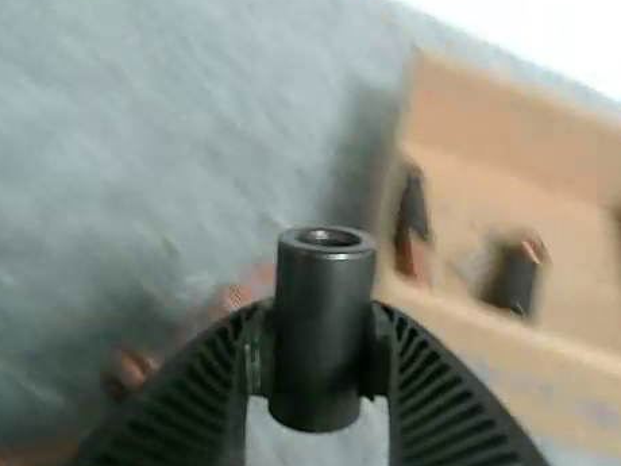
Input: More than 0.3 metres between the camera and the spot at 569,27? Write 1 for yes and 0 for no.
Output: 1
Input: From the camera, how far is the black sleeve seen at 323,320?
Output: The estimated depth of the black sleeve seen at 323,320 from the camera is 0.114 metres.
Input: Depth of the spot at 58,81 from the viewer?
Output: From where the picture was taken, the spot at 58,81 is about 0.280 metres away.
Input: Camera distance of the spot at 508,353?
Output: The estimated depth of the spot at 508,353 from the camera is 0.197 metres.
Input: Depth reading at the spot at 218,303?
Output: Along the camera's viewing axis, the spot at 218,303 is 0.224 metres out.
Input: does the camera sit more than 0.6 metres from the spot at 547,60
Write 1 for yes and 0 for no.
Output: 0
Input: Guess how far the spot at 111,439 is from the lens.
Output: The spot at 111,439 is at a depth of 0.086 metres.
